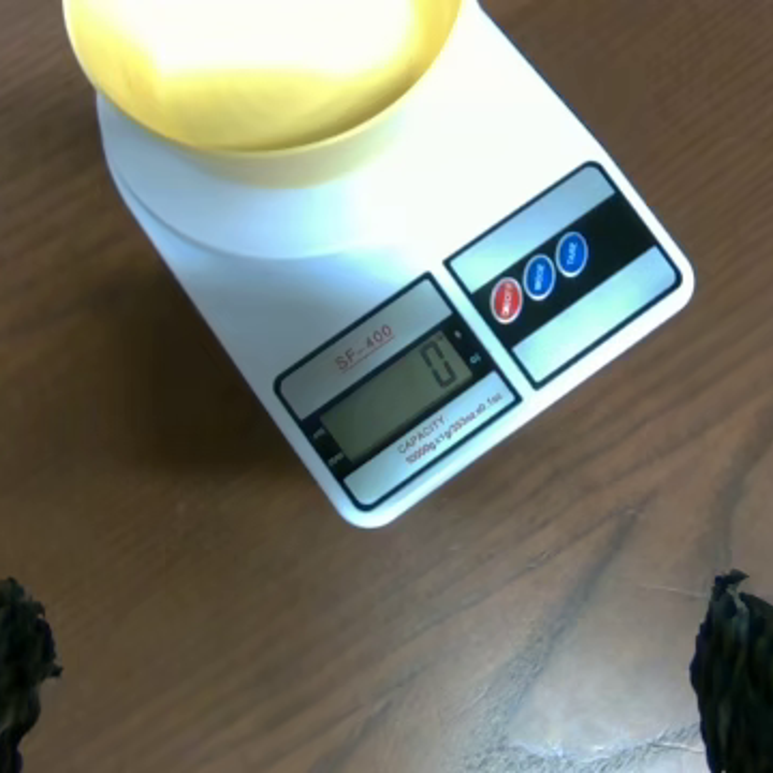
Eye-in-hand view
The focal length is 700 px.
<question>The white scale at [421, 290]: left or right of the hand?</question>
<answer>right</answer>
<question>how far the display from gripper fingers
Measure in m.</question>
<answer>0.151</answer>
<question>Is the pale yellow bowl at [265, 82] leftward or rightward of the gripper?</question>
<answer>left</answer>
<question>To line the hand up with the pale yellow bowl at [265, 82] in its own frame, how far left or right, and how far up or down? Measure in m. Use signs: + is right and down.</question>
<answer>[-0.038, -0.061]</answer>
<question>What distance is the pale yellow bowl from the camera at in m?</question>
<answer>0.238</answer>
